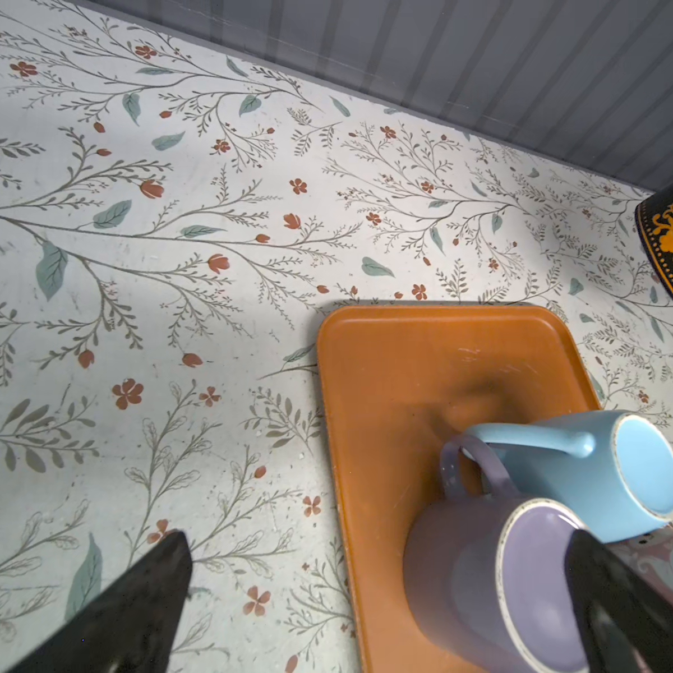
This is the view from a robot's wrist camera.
Which object has the larger distance to the gripper's fingertips, the blue mug at pixel (595, 461) or the purple mug at pixel (487, 548)?
Answer:
the blue mug
Is the claw currently positioned right of the orange tray at pixel (423, 370)? Return a boolean.
Answer:
false
Does moving the gripper forward 330 mm result in the fingertips passing the orange tray at pixel (423, 370)? Return a boolean.
Answer:
true
Judging by the image, which way, down or up, should the orange tray at pixel (423, 370) go to reach the purple mug at pixel (487, 548)?
Answer:
down
